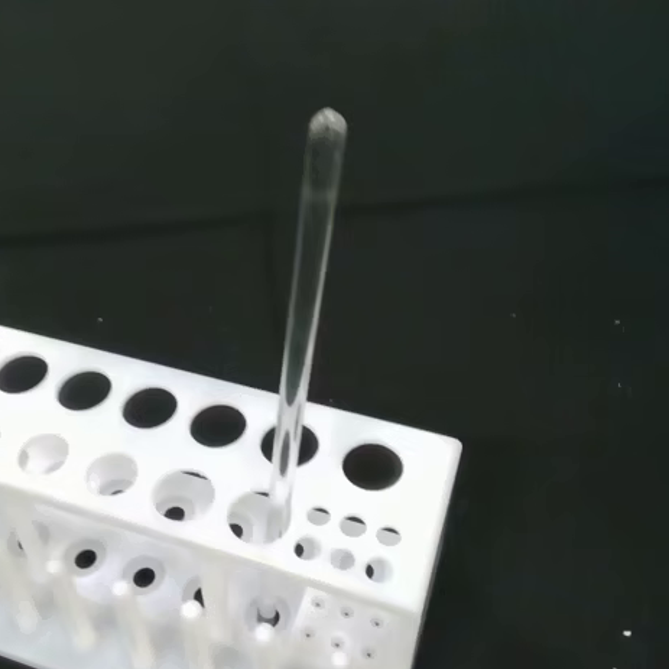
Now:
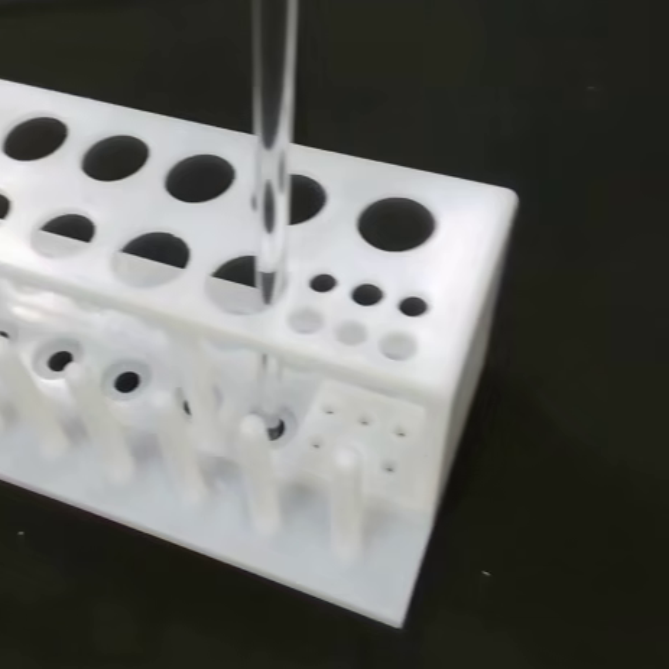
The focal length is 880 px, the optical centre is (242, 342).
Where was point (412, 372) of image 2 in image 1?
[390, 593]
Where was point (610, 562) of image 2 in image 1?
out of view
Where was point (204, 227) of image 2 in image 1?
[224, 468]
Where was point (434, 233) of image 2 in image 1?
[401, 474]
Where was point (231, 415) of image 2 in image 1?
[237, 607]
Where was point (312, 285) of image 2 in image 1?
[310, 517]
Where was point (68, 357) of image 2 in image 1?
[93, 555]
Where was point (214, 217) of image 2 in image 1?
[231, 459]
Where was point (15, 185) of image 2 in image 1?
[70, 432]
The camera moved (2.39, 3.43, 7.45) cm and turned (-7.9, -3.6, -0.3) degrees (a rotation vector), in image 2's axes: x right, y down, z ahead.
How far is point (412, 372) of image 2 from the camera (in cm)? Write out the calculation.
In image 1: (390, 593)
Lens distortion: small
Corrected for the turn = (390, 593) rotated by (7.9, 3.6, 0.3) degrees = (441, 469)
Disparity in y = 469 - 372 = 97 px
Pixels from centre = 469 - 342 = 127 px
Depth = (focal length * move down - pixels from centre * move ahead) / disparity = (880 * 3.43 - 127 * 7.45) / 97 = (3018.4 - 946.15) / 97 = 2072.25 / 97 = 21.4 cm
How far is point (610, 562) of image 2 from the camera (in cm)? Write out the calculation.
In image 1: out of view, so can't triangulate
Estimated depth ~ 27.5 cm
